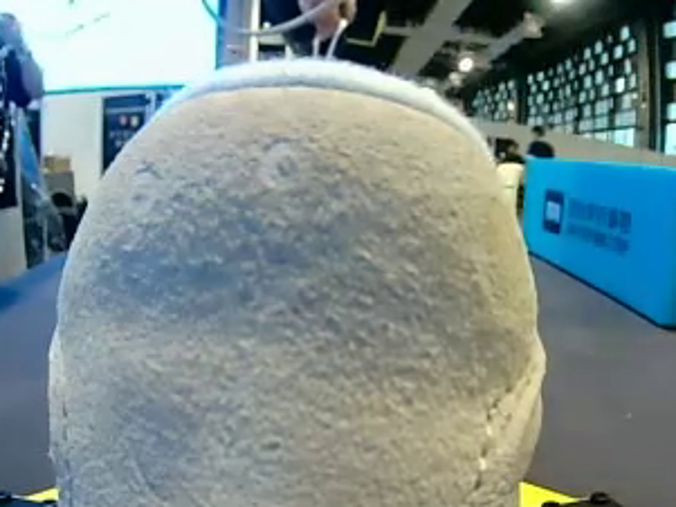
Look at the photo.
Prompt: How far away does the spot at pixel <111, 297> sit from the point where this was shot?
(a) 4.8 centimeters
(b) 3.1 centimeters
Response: a

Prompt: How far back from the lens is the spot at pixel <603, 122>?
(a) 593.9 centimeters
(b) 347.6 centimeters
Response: a

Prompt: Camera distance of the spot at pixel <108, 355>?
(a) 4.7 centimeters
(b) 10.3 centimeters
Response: a

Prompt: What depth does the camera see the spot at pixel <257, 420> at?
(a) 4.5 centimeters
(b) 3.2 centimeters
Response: a

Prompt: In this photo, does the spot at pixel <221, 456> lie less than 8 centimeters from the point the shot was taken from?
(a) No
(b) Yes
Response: b

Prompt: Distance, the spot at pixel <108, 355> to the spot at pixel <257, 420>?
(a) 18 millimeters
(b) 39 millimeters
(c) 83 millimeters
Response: a

